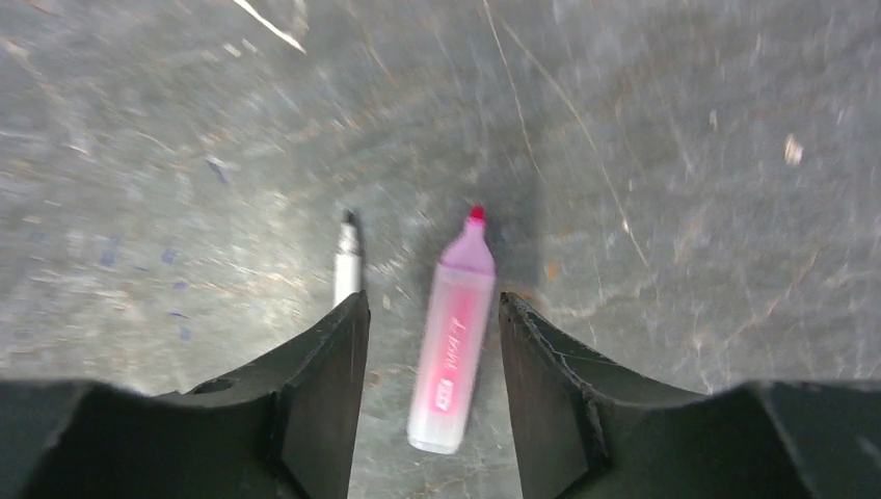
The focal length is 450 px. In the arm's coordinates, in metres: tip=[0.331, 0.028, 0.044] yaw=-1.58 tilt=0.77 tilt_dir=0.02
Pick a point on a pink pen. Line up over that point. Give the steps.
Pink pen: at (460, 300)
Where the gripper would land: (436, 285)
Gap right in the picture ≈ 0.010 m
Gap up in the picture ≈ -0.006 m
Picture right, in the arm's axes = (cos(yaw), sin(yaw)) = (cos(-1.58), sin(-1.58)) = (-0.009, -1.000)
Picture up, in the arm's axes = (-sin(yaw), cos(yaw)) = (1.000, -0.009)
Move = gap right · picture right + gap up · picture up = 0.010 · (-0.009, -1.000) + (-0.006) · (1.000, -0.009) = (-0.006, -0.010) m
Goal = tip + move = (0.331, 0.028) + (-0.006, -0.010) = (0.325, 0.018) m
Length of the move = √((-0.006)² + (-0.010)²) = 0.012 m
Lined up to begin with (within 0.02 m)? 0.012 < 0.02, so yes
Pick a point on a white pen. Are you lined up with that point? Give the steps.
White pen: at (347, 280)
Where the gripper would land: (436, 285)
Gap right in the picture ≈ -0.036 m
Gap up in the picture ≈ 0.001 m
Picture right, in the arm's axes = (cos(yaw), sin(yaw)) = (cos(-1.58), sin(-1.58)) = (-0.009, -1.000)
Picture up, in the arm's axes = (-sin(yaw), cos(yaw)) = (1.000, -0.009)
Move = gap right · picture right + gap up · picture up = -0.036 · (-0.009, -1.000) + 0.001 · (1.000, -0.009) = (0.001, 0.036) m
Goal = tip + move = (0.331, 0.028) + (0.001, 0.036) = (0.332, 0.064) m
Length of the move = √(0.001² + 0.036²) = 0.036 m
Lined up (within 0.02 m)? 0.036 ≥ 0.02, so no
